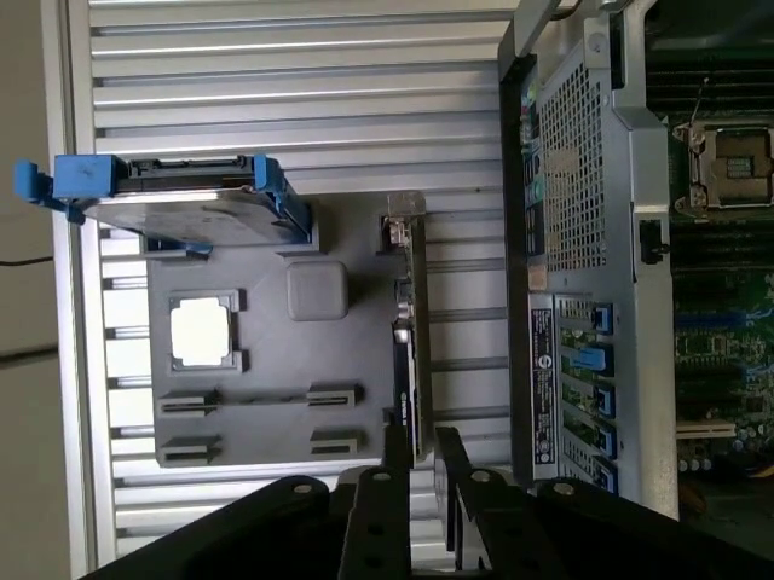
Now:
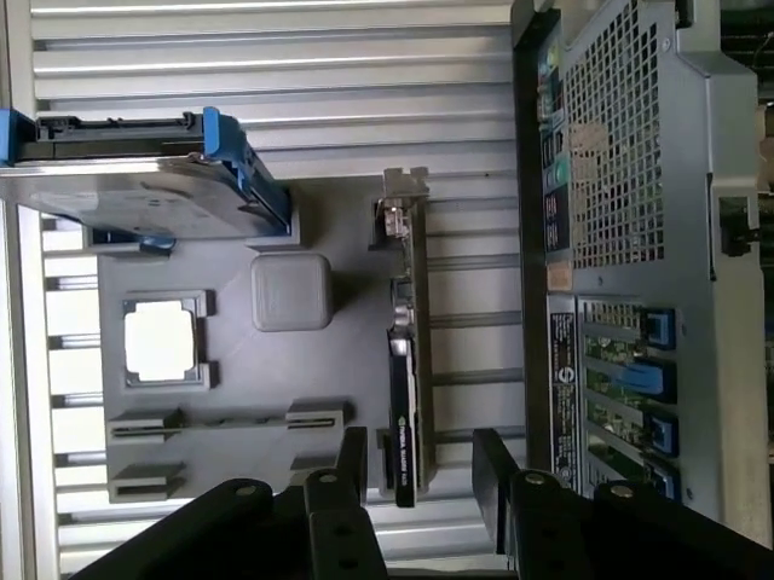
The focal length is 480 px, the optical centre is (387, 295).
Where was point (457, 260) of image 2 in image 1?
[454, 263]
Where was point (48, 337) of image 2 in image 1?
[105, 329]
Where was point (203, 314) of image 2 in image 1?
[236, 309]
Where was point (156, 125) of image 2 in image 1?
[217, 164]
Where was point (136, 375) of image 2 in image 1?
[180, 360]
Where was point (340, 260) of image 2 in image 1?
[353, 264]
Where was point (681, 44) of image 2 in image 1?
[616, 101]
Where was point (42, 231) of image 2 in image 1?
[100, 239]
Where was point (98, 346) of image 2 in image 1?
[147, 336]
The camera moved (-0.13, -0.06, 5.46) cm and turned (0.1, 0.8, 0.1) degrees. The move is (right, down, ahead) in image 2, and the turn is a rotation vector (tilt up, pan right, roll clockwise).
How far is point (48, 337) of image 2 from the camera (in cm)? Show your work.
In image 1: (105, 329)
Lens distortion: small
Without the rotation = (105, 329) rotated by (-0.1, -0.8, -0.1) degrees = (96, 331)
Parallax in x = 96 - 48 = 48 px
Pixels from centre = 96 - 387 = -291 px
Depth = (focal length * move right - pixels from centre * move ahead) / parallax = (480 * (-0.13) - (-291) * 5.46) / 48 = (-62.4 - (-1588.86)) / 48 = 1526.46 / 48 = 31.8 cm
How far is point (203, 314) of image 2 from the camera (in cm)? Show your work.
In image 1: (236, 309)
Lens distortion: small
Without the rotation = (236, 309) rotated by (-0.1, -0.8, -0.1) degrees = (229, 310)
Parallax in x = 229 - 203 = 26 px
Pixels from centre = 229 - 387 = -158 px
Depth = (focal length * move right - pixels from centre * move ahead) / parallax = (480 * (-0.13) - (-158) * 5.46) / 26 = (-62.4 - (-862.68)) / 26 = 800.28 / 26 = 30.8 cm
